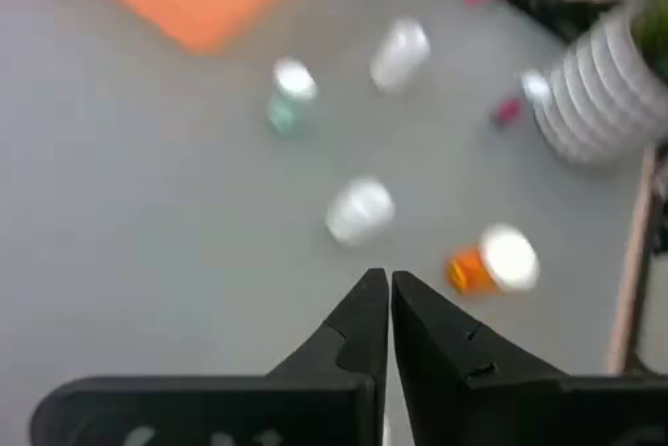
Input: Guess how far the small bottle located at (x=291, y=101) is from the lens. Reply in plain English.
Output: The camera sees the small bottle located at (x=291, y=101) at a depth of 330 millimeters.
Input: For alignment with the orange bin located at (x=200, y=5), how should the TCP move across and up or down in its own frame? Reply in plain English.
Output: To line the gripper up with the orange bin located at (x=200, y=5) in its own frame, it should move 145 millimeters to the left and 100 millimeters up.
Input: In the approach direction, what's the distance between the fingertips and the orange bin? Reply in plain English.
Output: The axial distance from the jaws to the orange bin is 317 millimeters.
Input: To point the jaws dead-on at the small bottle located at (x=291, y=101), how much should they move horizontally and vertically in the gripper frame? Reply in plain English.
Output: Lining up the fingers on the small bottle located at (x=291, y=101) means moving them 58 millimeters to the left and 24 millimeters up.
